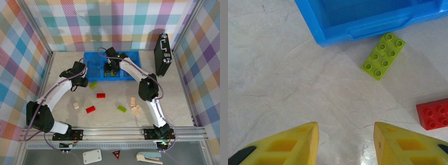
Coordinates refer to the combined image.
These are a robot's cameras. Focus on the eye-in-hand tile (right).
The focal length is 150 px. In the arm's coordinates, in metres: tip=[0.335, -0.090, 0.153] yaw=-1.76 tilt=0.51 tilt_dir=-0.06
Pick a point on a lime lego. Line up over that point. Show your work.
Lime lego: at (383, 55)
Going straight down, the gripper lands at: (351, 101)
Error right in the picture: about 0.045 m
Error up in the picture: about 0.065 m
Picture right, in the arm's axes = (cos(yaw), sin(yaw)) = (cos(-1.76), sin(-1.76)) = (-0.188, -0.982)
Picture up, in the arm's axes = (-sin(yaw), cos(yaw)) = (0.982, -0.188)
Move = error right * picture right + error up * picture up = 0.045 * (-0.188, -0.982) + 0.065 * (0.982, -0.188) = (0.055, -0.056) m
Goal = tip + move = (0.335, -0.090) + (0.055, -0.056) = (0.390, -0.146) m
Distance to move = sqrt(0.055^2 + (-0.056)^2) = 0.078 m
Lined up before the move (within 0.02 m)? 0.078 >= 0.02, so no
